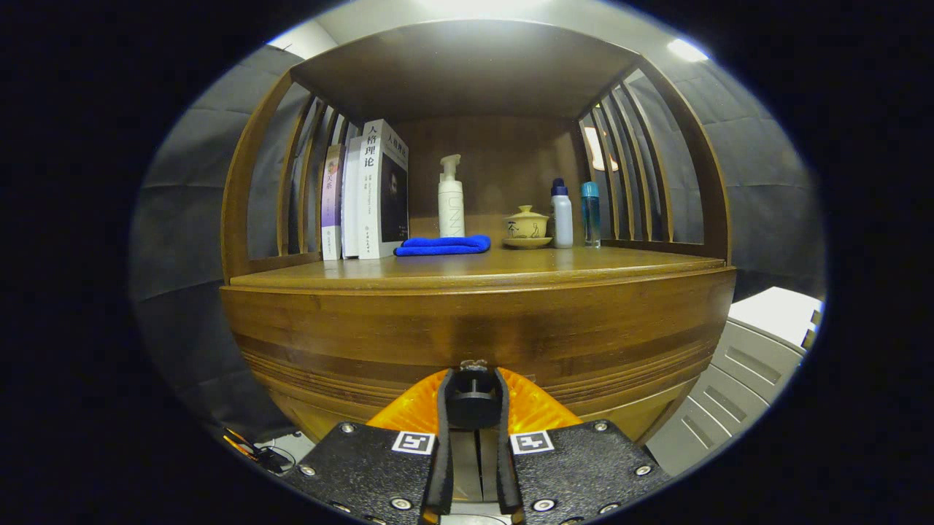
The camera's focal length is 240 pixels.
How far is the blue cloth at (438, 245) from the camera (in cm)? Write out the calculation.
Actual size: about 13.8 cm
Opposite edges: (398, 247), (490, 243)
Size in pixels = sqrt((490 - 398)^2 + (247 - 243)^2) = 92 px
Distance = focal length * actual size / size in pixels = 240 * 13.8 / 92 = 36.0 cm
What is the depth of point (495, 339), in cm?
15.6
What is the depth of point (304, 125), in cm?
23.9
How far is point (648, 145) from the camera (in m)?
0.22
